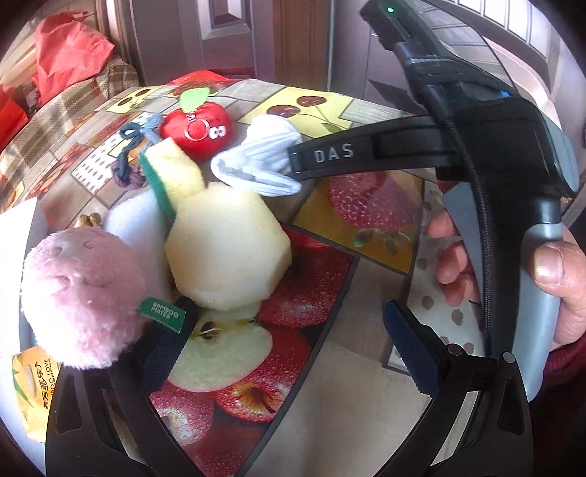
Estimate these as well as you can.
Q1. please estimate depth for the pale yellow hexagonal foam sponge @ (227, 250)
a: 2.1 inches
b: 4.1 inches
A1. b

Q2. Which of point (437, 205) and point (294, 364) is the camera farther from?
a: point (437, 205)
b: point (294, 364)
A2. a

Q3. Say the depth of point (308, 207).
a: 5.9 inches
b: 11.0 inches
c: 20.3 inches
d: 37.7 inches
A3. a

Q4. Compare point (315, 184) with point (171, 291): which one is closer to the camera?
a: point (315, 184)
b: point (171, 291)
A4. b

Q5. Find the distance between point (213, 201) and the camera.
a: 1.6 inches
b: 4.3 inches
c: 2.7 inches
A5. b

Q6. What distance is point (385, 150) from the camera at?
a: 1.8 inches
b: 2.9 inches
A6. b

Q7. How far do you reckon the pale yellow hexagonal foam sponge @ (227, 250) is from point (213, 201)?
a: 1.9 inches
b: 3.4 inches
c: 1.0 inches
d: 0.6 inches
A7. c

